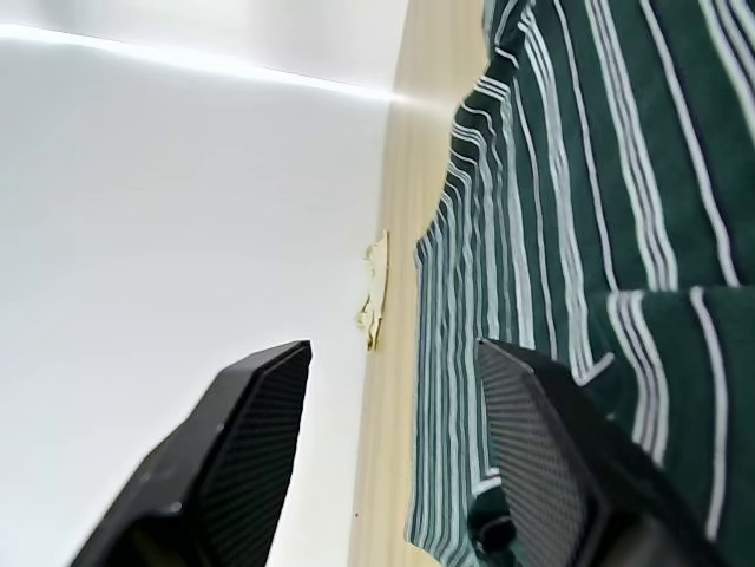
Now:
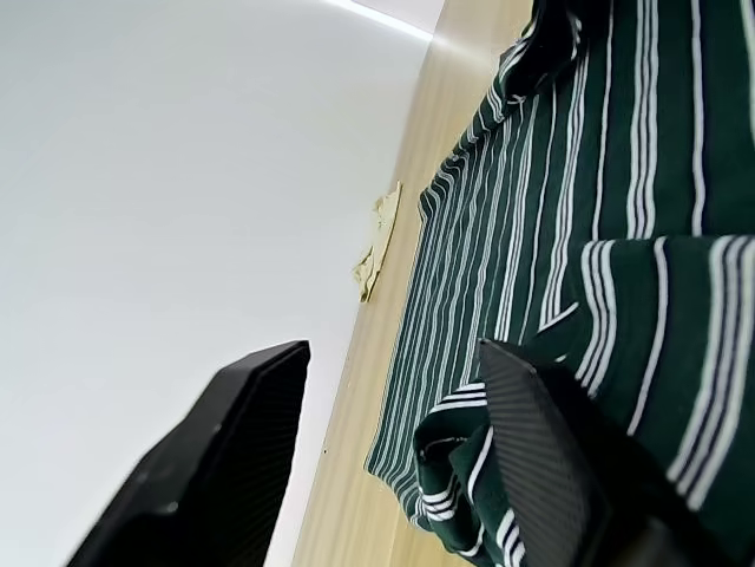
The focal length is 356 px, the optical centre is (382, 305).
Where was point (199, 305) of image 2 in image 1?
[207, 381]
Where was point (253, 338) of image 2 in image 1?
hidden
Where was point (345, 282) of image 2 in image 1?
[348, 331]
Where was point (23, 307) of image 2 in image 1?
[30, 415]
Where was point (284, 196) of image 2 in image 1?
[276, 260]
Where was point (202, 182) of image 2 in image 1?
[195, 261]
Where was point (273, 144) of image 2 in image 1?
[258, 213]
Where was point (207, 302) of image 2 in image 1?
[213, 378]
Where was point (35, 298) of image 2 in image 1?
[42, 403]
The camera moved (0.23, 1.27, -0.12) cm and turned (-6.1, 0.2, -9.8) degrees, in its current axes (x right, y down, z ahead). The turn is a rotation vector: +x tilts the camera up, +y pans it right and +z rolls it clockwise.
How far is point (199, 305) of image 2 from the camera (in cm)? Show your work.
In image 1: (207, 381)
Lens distortion: small
Corrected for the turn = (207, 381) rotated by (6.1, -0.2, 9.8) degrees = (201, 312)
Parallax in y = 312 − 305 = 7 px, too small to triangulate
Depth ≈ 63.6 cm
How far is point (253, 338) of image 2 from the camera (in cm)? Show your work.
In image 1: hidden, so can't triangulate
Depth ≈ 65.1 cm
